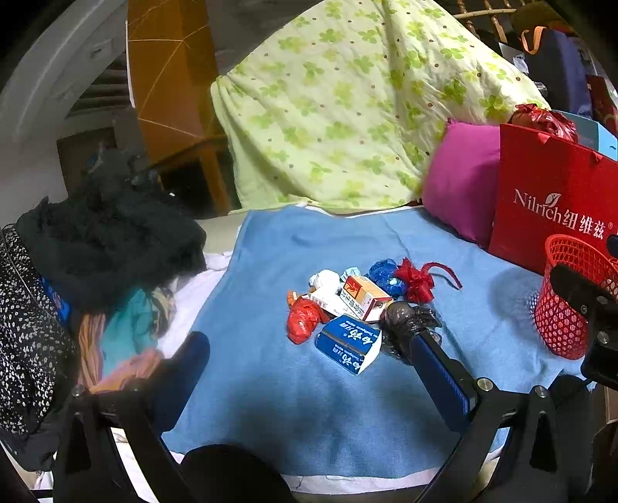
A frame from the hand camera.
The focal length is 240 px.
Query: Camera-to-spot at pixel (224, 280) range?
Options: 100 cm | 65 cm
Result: 65 cm
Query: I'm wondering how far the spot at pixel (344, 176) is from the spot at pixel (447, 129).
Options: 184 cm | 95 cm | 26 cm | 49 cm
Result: 49 cm
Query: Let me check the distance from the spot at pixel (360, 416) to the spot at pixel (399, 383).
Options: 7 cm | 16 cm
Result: 7 cm
